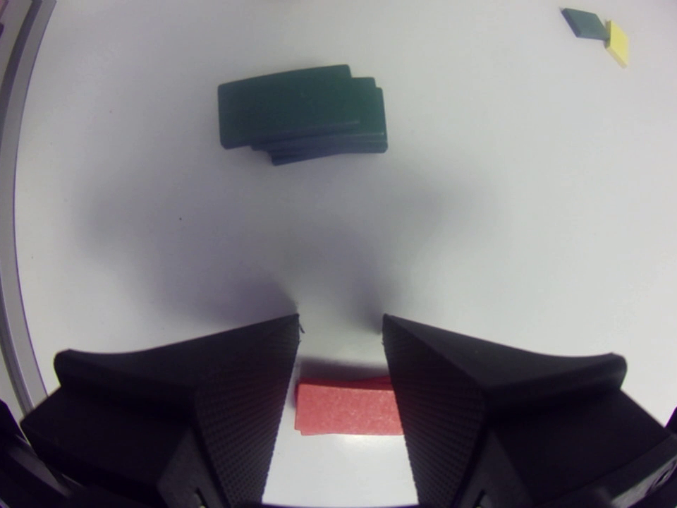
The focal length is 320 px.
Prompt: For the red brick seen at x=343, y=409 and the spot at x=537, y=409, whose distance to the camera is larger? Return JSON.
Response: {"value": "red brick seen at x=343, y=409"}

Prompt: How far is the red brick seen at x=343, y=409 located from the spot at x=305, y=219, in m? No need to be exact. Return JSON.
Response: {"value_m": 0.07}

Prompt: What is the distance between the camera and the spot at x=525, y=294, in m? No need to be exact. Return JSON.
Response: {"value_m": 0.12}

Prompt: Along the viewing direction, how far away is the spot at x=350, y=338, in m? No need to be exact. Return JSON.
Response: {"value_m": 0.12}

